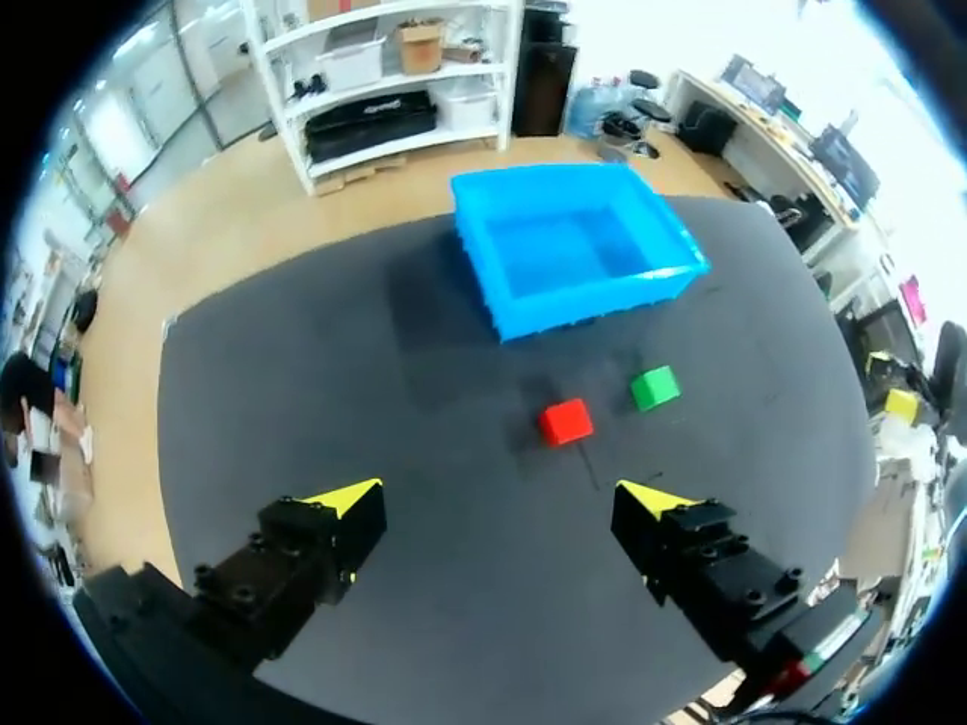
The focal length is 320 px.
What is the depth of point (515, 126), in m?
1.529
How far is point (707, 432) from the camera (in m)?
0.271
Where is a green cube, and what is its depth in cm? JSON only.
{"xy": [656, 385], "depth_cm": 25.4}
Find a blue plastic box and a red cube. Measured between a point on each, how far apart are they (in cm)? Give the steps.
Blue plastic box: pixel (568, 242), depth ≈ 33.6 cm
Red cube: pixel (565, 422), depth ≈ 23.9 cm
Difference across the image ≈ 18.8 cm
Depth difference = 33.6 - 23.9 = 9.7 cm
Distance = √(difference across the image² + depth difference²) = √(18.8² + 9.7²) = 21.2 cm
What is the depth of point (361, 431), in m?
0.249
